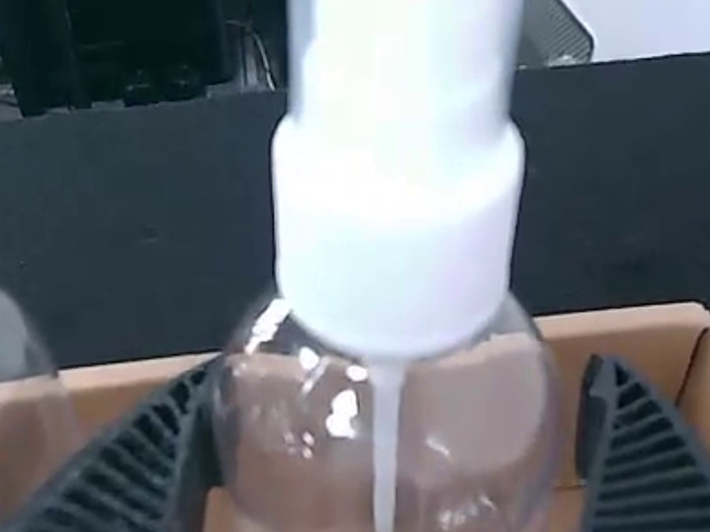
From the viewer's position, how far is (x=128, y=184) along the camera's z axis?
238mm

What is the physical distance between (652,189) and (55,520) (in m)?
0.195

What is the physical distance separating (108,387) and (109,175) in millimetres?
107

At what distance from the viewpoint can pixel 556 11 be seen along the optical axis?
115.3 centimetres

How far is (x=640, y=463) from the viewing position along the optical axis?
0.327ft

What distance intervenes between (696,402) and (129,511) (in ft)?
0.355

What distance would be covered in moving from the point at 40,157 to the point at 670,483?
0.677 feet

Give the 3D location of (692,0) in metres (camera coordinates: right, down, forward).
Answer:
(0.326, -0.256, 0.804)

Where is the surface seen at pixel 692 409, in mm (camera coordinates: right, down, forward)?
(63, 27, 157)

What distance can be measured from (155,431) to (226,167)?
146 mm

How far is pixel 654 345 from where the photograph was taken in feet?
0.497

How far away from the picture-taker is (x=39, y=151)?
0.811 ft

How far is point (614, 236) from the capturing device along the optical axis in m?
0.227

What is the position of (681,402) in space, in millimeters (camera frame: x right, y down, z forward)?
(62, 26, 160)

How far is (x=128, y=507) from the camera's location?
96mm

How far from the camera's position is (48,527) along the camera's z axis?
9.0 cm

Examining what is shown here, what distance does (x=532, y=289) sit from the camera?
21.5 centimetres

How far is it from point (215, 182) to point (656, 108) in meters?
0.141
